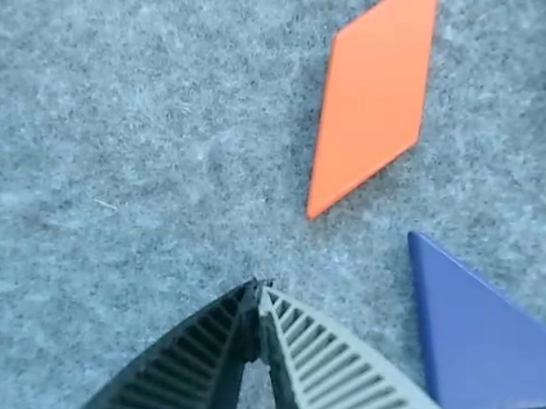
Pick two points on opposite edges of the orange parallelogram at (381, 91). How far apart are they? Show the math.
Actual size: about 2.5 cm
Endpoints: (326, 83), (425, 98)
Apparent size = sqrt((425 - 326)^2 + (98 - 83)^2) = 100 px
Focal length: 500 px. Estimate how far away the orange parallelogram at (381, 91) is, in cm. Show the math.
Depth = focal length * actual size / apparent size = 500 * 2.5 / 100 = 12.5 cm
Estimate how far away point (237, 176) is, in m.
0.134
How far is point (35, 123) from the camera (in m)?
0.136
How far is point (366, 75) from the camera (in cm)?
12.6
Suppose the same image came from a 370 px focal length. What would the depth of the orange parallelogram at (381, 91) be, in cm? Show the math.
Depth = focal length * actual size / apparent size = 370 * 2.5 / 100 = 9.2 cm
